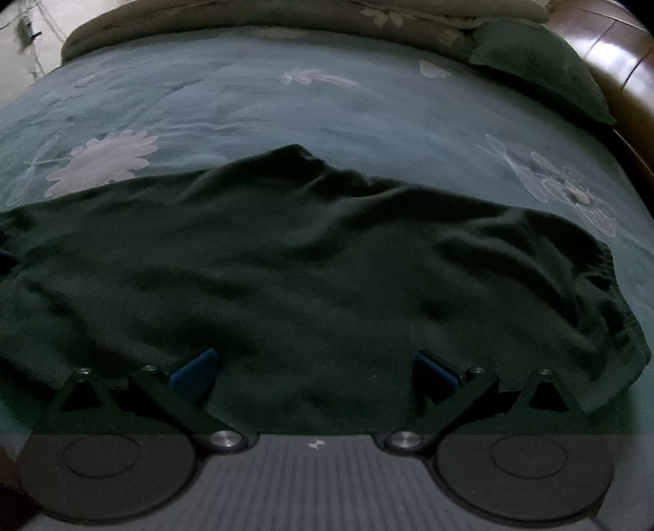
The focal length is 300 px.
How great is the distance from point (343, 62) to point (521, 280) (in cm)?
46.9

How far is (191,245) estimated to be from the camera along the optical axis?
0.178 metres

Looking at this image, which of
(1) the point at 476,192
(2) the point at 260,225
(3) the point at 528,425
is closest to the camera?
(3) the point at 528,425

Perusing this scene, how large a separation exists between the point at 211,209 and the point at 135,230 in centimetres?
5.6

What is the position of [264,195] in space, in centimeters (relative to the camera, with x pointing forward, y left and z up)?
(20.4, 3.6, 5.8)

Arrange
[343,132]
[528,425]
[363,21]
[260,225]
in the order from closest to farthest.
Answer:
1. [528,425]
2. [260,225]
3. [343,132]
4. [363,21]

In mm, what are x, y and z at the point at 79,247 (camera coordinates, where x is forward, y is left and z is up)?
(170, 170, 23)

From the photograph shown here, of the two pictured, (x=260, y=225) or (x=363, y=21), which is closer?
(x=260, y=225)

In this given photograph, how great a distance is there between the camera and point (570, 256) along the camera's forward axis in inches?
7.34

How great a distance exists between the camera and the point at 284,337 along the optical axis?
0.153 meters

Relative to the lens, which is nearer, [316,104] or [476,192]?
[476,192]

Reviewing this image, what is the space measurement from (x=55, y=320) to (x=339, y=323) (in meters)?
0.179

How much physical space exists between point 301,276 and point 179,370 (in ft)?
0.297

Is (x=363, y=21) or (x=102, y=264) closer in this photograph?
(x=102, y=264)

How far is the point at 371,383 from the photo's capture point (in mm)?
144

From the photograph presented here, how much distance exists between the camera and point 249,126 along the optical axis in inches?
10.96

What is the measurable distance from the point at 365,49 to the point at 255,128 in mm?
445

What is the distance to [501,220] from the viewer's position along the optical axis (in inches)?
7.92

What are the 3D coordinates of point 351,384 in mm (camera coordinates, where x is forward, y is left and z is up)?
(143, -18, -51)

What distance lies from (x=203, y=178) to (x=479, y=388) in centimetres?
21.3

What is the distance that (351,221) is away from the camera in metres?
0.195

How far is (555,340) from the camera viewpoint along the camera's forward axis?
0.516 feet

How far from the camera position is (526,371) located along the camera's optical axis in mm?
148
